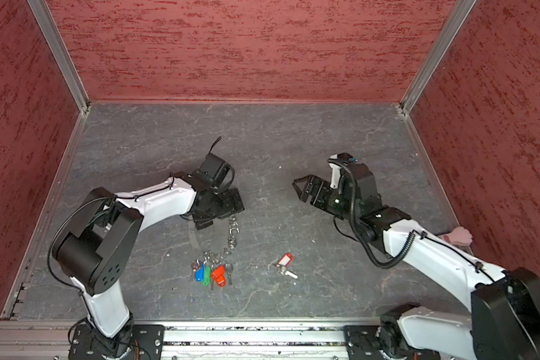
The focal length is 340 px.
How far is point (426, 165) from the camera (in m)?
1.130
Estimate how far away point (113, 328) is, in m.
0.625
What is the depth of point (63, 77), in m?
1.149
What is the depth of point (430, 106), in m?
1.154
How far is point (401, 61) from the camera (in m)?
1.139
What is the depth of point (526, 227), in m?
0.770
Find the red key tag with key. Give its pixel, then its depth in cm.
(286, 260), 87.2 cm
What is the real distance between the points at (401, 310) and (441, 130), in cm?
64.8
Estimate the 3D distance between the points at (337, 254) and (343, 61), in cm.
61.6
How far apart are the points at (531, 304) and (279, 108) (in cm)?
88.8
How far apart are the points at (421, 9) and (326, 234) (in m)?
0.707
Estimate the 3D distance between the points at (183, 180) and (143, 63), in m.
0.597
